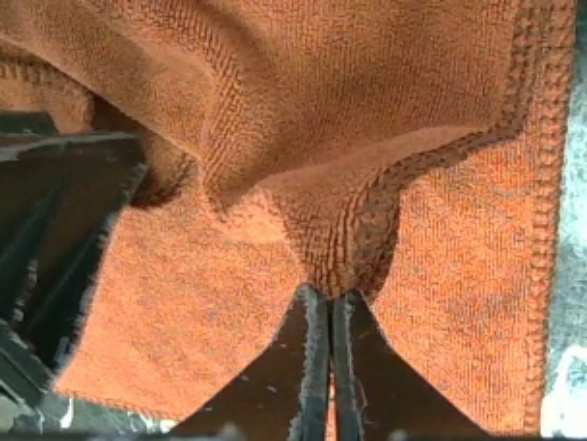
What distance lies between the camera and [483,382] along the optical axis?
0.24m

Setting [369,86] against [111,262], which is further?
[111,262]

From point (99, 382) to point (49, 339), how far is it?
0.14 m

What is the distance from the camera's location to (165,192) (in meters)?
0.25

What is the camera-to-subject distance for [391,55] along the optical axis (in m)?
0.19

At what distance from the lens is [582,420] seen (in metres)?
0.23

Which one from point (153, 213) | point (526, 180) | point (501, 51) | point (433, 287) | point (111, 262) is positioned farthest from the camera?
point (111, 262)

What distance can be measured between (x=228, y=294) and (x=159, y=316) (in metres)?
0.04

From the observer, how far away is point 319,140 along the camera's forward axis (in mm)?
195

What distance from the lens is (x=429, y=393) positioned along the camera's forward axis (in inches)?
3.60

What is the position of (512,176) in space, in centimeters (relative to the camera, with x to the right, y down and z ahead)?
(5.9, -1.2, 19.9)

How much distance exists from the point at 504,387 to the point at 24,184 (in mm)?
153

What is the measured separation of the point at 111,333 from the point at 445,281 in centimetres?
14.5

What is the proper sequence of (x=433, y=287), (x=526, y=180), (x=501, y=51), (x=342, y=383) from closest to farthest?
(x=342, y=383) < (x=501, y=51) < (x=526, y=180) < (x=433, y=287)

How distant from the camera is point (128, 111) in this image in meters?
0.23

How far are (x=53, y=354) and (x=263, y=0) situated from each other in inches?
4.03

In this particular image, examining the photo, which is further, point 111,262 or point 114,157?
point 111,262

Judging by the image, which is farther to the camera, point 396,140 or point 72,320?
point 72,320

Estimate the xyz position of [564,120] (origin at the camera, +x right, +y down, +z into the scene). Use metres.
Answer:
(0.068, -0.025, 0.185)

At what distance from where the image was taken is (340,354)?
0.11m

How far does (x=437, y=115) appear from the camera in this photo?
18.7 cm

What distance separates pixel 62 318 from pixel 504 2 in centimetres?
13.5

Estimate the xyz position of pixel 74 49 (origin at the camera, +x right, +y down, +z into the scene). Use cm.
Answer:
(-6.2, -4.9, 21.8)
